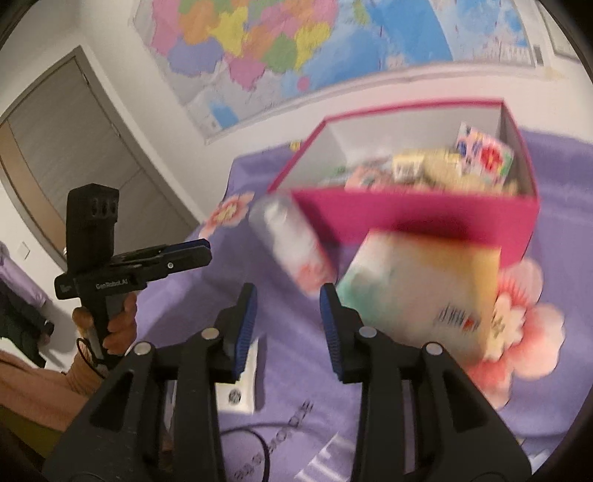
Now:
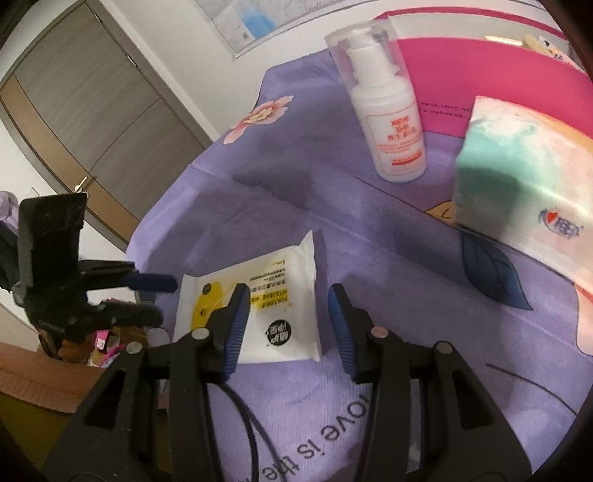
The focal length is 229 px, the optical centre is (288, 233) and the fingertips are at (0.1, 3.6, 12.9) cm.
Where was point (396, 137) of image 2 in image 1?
[303, 274]
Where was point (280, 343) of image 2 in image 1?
[235, 403]
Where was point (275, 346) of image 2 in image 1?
[232, 404]
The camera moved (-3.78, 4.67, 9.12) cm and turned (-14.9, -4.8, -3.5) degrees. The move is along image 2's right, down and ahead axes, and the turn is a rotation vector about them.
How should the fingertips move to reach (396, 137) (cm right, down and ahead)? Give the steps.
In image 1: (303, 274)
Lens distortion: too large to triangulate
Depth by eye ≈ 12.6 cm
Right of the camera ≈ 6.9 cm
Down from the camera ≈ -6.2 cm
From the fingertips = (right, down, depth) - fingertips = (6.9, -6.2, 12.6) - (0.1, 3.6, 12.9) = (6.8, -9.8, -0.3) cm
Between the fingers? no
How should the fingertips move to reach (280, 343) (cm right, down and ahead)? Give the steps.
In image 1: (235, 403)
Lens distortion: too large to triangulate
Depth by eye ≈ 11.9 cm
Right of the camera ≈ -0.4 cm
Down from the camera ≈ 6.3 cm
From the fingertips = (right, down, depth) - fingertips = (-0.4, 6.3, 11.9) - (0.1, 3.6, 12.9) = (-0.5, 2.7, -1.0) cm
Between the fingers? no
